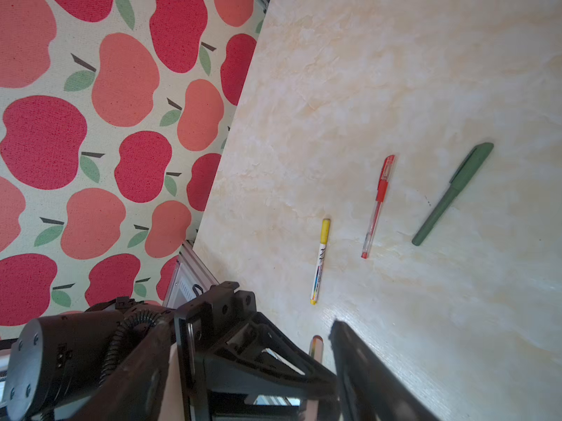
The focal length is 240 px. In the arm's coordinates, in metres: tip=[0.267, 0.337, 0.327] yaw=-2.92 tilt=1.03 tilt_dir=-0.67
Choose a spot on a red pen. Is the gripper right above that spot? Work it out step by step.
Red pen: at (383, 181)
Where the gripper would land: (426, 293)
Error right in the picture ≈ -0.029 m
Error up in the picture ≈ 0.149 m
Picture right, in the arm's axes = (cos(yaw), sin(yaw)) = (cos(-2.92), sin(-2.92)) = (-0.976, -0.220)
Picture up, in the arm's axes = (-sin(yaw), cos(yaw)) = (0.220, -0.976)
Move = error right × picture right + error up × picture up = -0.029 × (-0.976, -0.220) + 0.149 × (0.220, -0.976) = (0.061, -0.139) m
Goal = tip + move = (0.267, 0.337) + (0.061, -0.139) = (0.328, 0.198) m
Length of the move = √(0.061² + (-0.139)²) = 0.152 m
Lined up (within 0.02 m)? 0.152 ≥ 0.02, so no
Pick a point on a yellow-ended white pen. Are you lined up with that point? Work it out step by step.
Yellow-ended white pen: at (327, 221)
Where the gripper would land: (426, 293)
Error right in the picture ≈ -0.124 m
Error up in the picture ≈ 0.105 m
Picture right, in the arm's axes = (cos(yaw), sin(yaw)) = (cos(-2.92), sin(-2.92)) = (-0.976, -0.220)
Picture up, in the arm's axes = (-sin(yaw), cos(yaw)) = (0.220, -0.976)
Move = error right × picture right + error up × picture up = -0.124 × (-0.976, -0.220) + 0.105 × (0.220, -0.976) = (0.144, -0.075) m
Goal = tip + move = (0.267, 0.337) + (0.144, -0.075) = (0.411, 0.262) m
Length of the move = √(0.144² + (-0.075)²) = 0.162 m
Lined up (within 0.02 m)? 0.162 ≥ 0.02, so no
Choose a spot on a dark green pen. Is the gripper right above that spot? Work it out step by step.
Dark green pen: at (470, 165)
Where the gripper would land: (426, 293)
Error right in the picture ≈ 0.068 m
Error up in the picture ≈ 0.142 m
Picture right, in the arm's axes = (cos(yaw), sin(yaw)) = (cos(-2.92), sin(-2.92)) = (-0.976, -0.220)
Picture up, in the arm's axes = (-sin(yaw), cos(yaw)) = (0.220, -0.976)
Move = error right × picture right + error up × picture up = 0.068 × (-0.976, -0.220) + 0.142 × (0.220, -0.976) = (-0.035, -0.154) m
Goal = tip + move = (0.267, 0.337) + (-0.035, -0.154) = (0.232, 0.183) m
Length of the move = √((-0.035)² + (-0.154)²) = 0.158 m
Lined up (within 0.02 m)? 0.158 ≥ 0.02, so no
